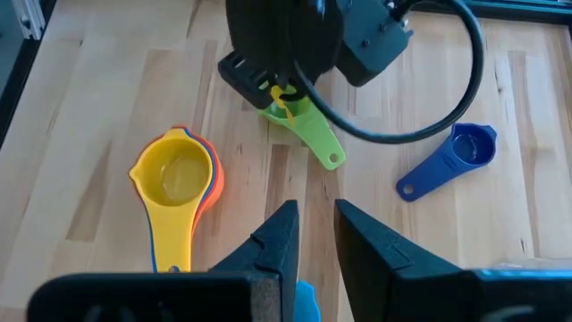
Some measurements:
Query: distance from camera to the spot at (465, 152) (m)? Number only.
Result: 0.35
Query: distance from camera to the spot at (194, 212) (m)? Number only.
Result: 0.27
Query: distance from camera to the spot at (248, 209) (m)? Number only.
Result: 0.33
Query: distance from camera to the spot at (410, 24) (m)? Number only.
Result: 0.41
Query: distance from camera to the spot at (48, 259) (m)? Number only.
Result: 0.31
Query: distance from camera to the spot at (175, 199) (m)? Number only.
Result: 0.29
